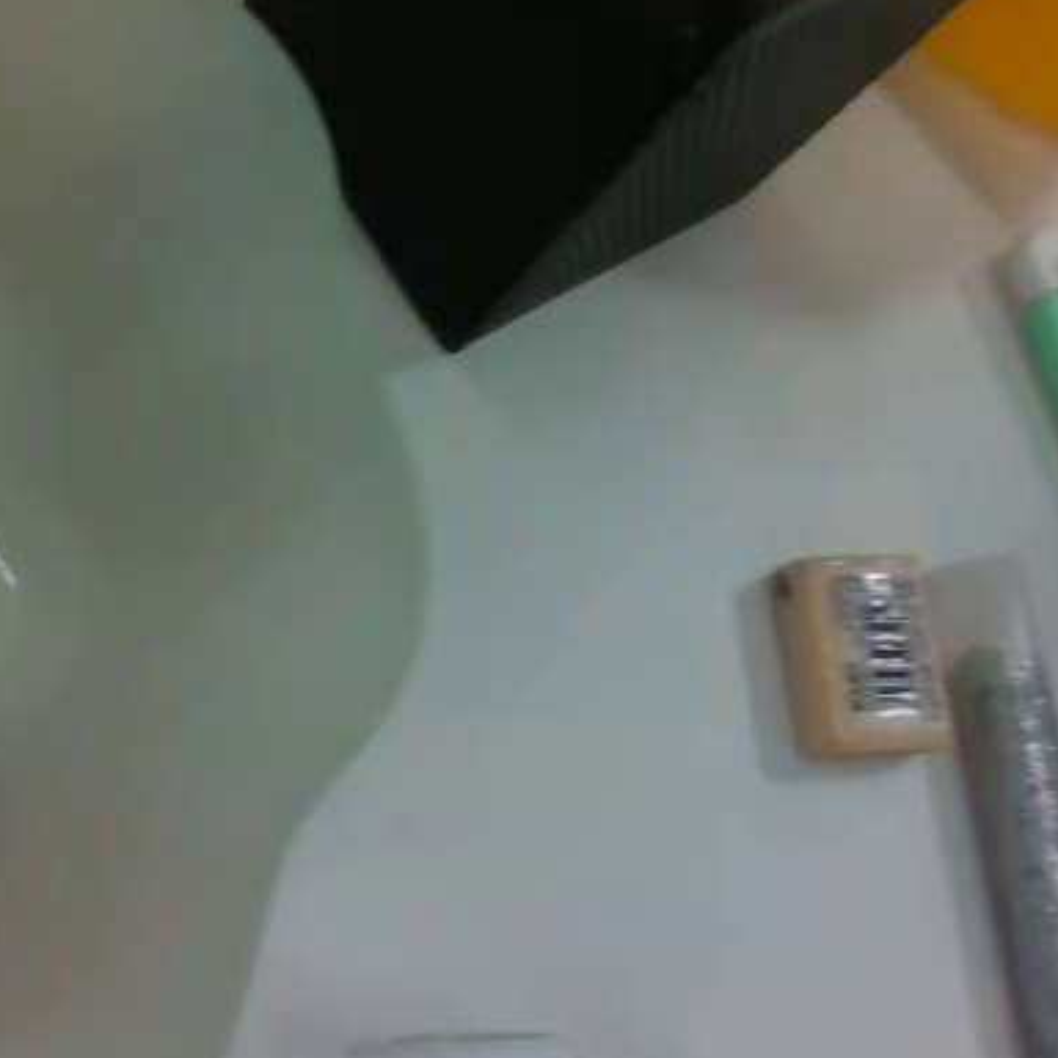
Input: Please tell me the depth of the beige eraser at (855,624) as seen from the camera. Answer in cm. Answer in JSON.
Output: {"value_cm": 27.4}
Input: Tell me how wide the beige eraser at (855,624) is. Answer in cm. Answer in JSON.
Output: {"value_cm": 2.4}
